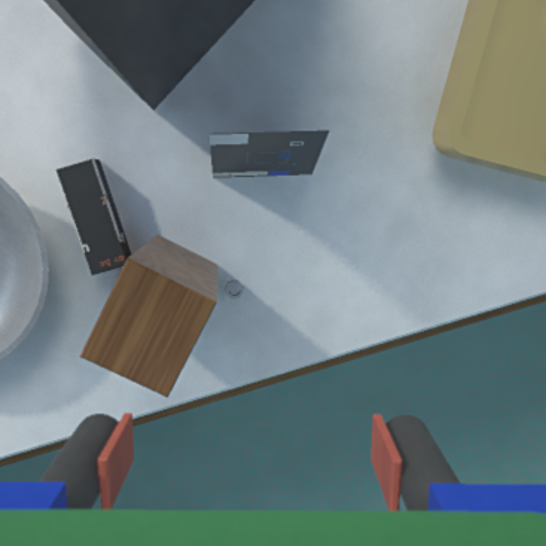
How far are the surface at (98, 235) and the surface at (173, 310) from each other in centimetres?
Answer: 10.8
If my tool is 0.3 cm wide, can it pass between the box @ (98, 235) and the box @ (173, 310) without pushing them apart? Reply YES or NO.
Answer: YES
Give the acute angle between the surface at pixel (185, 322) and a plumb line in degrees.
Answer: 90
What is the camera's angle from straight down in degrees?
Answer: 9
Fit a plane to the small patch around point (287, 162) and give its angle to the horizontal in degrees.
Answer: 72
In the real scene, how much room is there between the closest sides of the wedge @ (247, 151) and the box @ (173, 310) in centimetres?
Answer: 4.1
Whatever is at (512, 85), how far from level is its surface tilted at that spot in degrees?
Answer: 0
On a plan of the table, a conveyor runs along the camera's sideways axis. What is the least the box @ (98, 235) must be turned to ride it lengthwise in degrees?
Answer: 74
